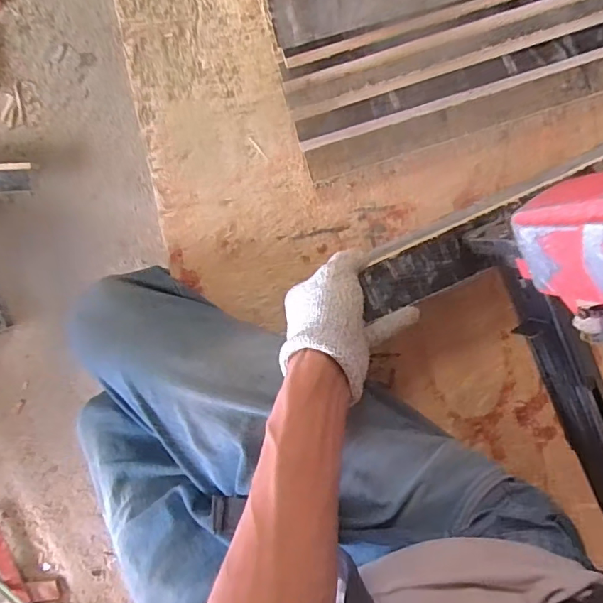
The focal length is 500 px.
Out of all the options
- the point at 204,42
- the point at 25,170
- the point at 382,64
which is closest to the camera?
the point at 382,64

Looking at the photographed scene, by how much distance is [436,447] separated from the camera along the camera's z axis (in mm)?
414

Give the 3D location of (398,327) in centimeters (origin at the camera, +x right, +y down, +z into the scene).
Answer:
(8.6, 2.4, 44.4)

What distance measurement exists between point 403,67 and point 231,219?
0.685 feet

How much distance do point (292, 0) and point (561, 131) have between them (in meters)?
0.27

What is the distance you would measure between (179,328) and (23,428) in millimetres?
1058

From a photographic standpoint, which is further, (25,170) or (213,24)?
(25,170)

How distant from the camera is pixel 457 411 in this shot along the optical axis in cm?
51.1

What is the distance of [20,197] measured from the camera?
3.716 feet

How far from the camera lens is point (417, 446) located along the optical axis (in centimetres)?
41.2

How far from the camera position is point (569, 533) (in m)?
0.38

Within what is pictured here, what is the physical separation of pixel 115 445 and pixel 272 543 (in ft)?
1.18

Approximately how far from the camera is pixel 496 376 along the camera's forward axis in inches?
19.90

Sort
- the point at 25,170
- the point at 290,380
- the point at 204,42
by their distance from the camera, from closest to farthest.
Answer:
the point at 290,380
the point at 204,42
the point at 25,170

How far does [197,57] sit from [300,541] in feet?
1.41

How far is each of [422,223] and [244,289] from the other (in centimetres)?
18.8

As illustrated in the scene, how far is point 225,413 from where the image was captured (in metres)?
0.43

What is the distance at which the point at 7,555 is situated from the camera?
51.58 inches

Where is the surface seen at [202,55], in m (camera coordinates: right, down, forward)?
(-0.093, -0.231, 0.480)

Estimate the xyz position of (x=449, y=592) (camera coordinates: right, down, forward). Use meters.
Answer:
(0.103, 0.203, 0.344)

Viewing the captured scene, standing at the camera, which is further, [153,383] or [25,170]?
[25,170]

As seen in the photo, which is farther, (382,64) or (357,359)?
(382,64)

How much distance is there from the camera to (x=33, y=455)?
1.30m
